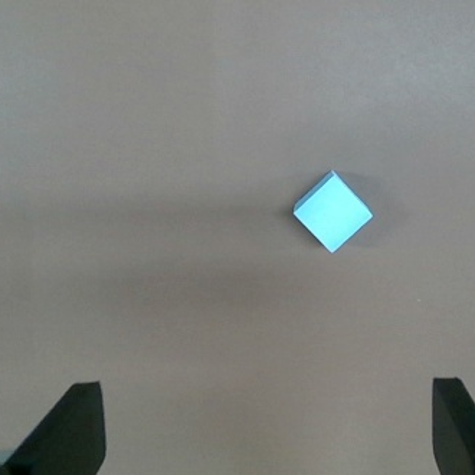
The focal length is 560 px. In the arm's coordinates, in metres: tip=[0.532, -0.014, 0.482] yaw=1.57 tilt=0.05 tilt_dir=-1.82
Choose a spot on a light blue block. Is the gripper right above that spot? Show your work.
Light blue block: at (333, 212)
Spot straight below the gripper: (310, 200)
Offset right in the image ≈ 0.023 m
Offset up in the image ≈ -0.012 m
Image right, in the arm's axes = (cos(yaw), sin(yaw)) = (cos(1.57), sin(1.57)) = (0.001, 1.000)
Image up, in the arm's axes = (-sin(yaw), cos(yaw)) = (-1.000, 0.001)
Move = offset right × image right + offset up × image up = 0.023 × (0.001, 1.000) + (-0.012) × (-1.000, 0.001) = (0.012, 0.023) m
Target = tip + move = (0.532, -0.014) + (0.012, 0.023) = (0.544, 0.009) m
Distance to move = √(0.012² + 0.023²) = 0.026 m
Lined up (within 0.02 m)? 0.026 ≥ 0.02, so no
